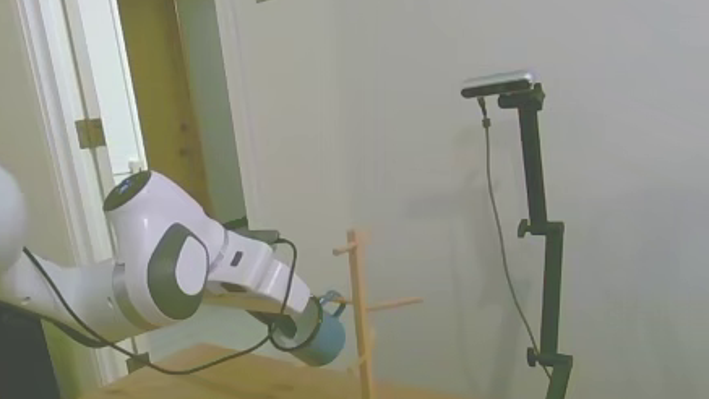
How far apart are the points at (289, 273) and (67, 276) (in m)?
0.261
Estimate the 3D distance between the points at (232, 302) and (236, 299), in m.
0.019
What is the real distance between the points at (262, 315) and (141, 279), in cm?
26.3
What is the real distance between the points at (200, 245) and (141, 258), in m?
0.074
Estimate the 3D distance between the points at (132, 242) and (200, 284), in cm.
8.7
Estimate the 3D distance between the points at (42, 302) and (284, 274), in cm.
28.0
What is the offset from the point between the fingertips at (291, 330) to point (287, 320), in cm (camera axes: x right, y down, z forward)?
-0.5, -1.6, -2.5
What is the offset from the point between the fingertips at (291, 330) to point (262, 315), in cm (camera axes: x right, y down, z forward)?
-4.1, -2.5, -4.7
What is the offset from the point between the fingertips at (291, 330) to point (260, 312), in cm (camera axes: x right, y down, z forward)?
-4.3, -3.0, -5.7
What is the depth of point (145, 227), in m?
0.692
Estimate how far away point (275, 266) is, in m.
0.785
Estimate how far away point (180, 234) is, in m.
0.703
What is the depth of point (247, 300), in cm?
84.4
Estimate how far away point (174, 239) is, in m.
0.695
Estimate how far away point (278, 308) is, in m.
0.824
